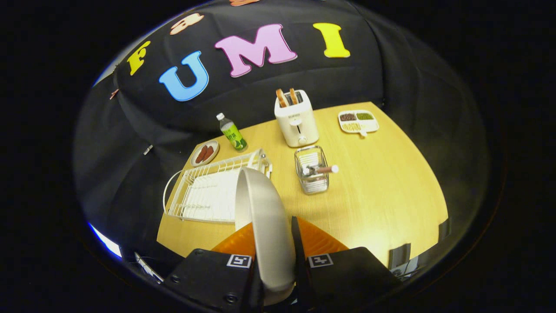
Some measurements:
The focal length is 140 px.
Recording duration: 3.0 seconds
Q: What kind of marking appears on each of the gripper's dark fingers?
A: Each finger bears a small square black-and-white marker.
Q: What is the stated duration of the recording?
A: The stated duration of the recording is 3.0 seconds.
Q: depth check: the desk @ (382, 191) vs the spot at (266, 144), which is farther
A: spot at (266, 144)
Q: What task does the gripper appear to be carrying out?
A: The gripper appears to be handling a pale, rounded object above a table set with food items and a rack.
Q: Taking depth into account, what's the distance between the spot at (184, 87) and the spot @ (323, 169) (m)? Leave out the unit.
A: 0.841
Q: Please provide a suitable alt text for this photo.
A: A fisheye view from a gripper shows a wooden table holding a white toaster, a green bottle, a rack and food items, with colourful letters on a dark cloth behind it.
